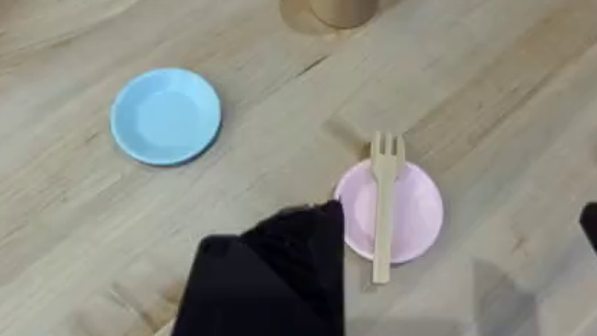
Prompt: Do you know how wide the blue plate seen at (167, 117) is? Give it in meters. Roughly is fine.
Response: 0.08 m, roughly.

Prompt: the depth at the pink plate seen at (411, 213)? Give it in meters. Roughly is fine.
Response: I'd estimate 0.38 m.

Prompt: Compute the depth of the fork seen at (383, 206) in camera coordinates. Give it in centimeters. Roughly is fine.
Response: 37 cm or so.

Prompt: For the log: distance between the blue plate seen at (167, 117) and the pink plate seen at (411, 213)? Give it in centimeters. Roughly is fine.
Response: Around 20 cm, point to point.

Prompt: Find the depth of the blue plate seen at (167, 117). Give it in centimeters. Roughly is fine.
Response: Estimated at 39 cm.

